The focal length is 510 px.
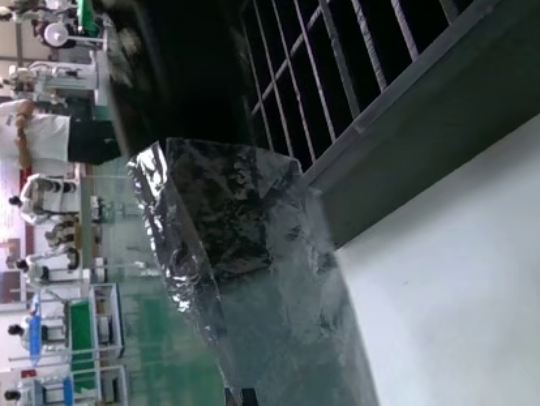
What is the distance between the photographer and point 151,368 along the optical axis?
17.295 feet

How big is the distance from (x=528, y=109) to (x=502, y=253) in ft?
0.41

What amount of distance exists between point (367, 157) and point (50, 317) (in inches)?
284.94

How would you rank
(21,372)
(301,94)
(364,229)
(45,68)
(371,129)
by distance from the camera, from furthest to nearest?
1. (21,372)
2. (45,68)
3. (364,229)
4. (301,94)
5. (371,129)

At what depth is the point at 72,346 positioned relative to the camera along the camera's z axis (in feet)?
21.18

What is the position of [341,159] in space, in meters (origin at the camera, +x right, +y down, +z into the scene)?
(0.059, -0.036, 0.438)

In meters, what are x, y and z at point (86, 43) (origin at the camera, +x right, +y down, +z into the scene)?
(-2.432, -2.116, 6.640)

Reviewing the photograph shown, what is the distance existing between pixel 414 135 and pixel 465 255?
147mm

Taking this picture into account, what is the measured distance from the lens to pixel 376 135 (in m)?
0.41

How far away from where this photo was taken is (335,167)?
17.65 inches

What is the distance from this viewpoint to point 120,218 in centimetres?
665.5

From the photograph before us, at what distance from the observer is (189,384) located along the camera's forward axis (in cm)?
414.0

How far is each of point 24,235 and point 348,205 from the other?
27.864 ft

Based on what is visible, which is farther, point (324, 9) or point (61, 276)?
point (61, 276)

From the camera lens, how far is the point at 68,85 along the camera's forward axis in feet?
20.57

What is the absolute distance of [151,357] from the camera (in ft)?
17.30

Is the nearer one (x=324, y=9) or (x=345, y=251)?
(x=324, y=9)

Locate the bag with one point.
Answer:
[238, 259]
